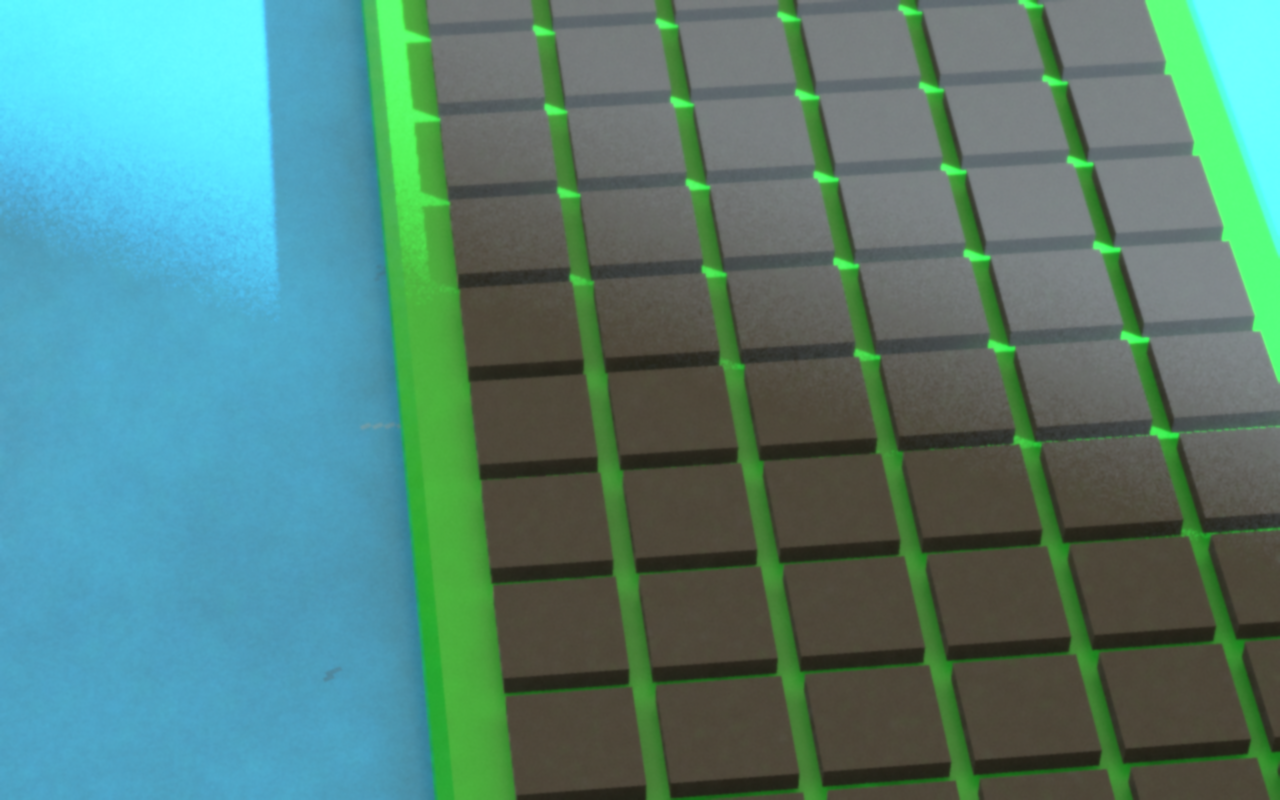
<question>Please identify which of the point at <1137, 65> and the point at <1272, 533> is nearest the camera.</question>
<answer>In this photo, of the point at <1137, 65> and the point at <1272, 533>, the one closer to the camera is the point at <1272, 533>.</answer>
<question>The point at <1008, 0> to the point at <1272, 533>, how far?</question>
<answer>Between the point at <1008, 0> and the point at <1272, 533>, the distance is 11.8 centimetres.</answer>
<question>How far back from the lens is the point at <357, 306>?</question>
<answer>The camera sees the point at <357, 306> at a depth of 51.8 centimetres.</answer>
<question>What's the range from the camera to the point at <1122, 215>?</question>
<answer>Along the camera's viewing axis, the point at <1122, 215> is 51.0 centimetres out.</answer>
<question>distance from camera to the point at <1046, 360>?</question>
<answer>Measured from the camera, the point at <1046, 360> is 48.8 centimetres away.</answer>
